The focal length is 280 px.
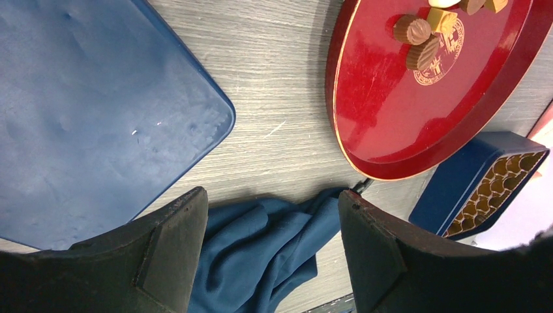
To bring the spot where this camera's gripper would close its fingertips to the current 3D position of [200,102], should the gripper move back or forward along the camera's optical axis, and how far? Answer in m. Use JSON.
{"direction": "forward", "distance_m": 0.058}

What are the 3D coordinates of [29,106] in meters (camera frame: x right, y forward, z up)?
(-0.146, 0.165, 0.031)

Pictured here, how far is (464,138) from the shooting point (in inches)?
15.01

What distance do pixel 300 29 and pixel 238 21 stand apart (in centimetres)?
5.2

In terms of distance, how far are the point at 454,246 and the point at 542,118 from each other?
62.3 centimetres

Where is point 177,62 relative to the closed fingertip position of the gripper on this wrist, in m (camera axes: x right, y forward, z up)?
(-0.064, 0.037, 0.081)

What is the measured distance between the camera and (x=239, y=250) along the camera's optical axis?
0.275 meters

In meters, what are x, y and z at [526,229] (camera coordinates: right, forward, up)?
(0.607, 0.676, -0.172)

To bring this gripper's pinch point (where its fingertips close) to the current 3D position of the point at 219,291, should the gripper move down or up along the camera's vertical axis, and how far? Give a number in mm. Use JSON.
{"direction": "down", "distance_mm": 107}

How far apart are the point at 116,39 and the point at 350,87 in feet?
0.648

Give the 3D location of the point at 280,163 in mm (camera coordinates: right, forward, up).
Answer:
(4, 288, -5)

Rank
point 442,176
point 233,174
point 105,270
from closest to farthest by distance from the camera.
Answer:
point 105,270
point 233,174
point 442,176

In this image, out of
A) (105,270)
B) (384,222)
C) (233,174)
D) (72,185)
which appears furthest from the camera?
(233,174)

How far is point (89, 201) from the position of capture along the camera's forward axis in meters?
0.209

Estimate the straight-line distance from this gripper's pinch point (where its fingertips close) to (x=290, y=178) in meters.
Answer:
0.158

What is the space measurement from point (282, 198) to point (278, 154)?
0.062m

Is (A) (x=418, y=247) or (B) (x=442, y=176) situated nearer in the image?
(A) (x=418, y=247)

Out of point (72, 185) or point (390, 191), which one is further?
point (390, 191)

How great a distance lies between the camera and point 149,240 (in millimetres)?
81

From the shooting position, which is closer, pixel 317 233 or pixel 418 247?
pixel 418 247

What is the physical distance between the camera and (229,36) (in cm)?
20.1

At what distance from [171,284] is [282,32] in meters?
0.189

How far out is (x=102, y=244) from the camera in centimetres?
7.3

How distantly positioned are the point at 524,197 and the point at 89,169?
34.38 inches

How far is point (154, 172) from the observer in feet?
0.727

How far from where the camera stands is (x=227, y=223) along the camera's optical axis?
27.2 cm

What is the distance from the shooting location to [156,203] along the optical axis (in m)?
0.247
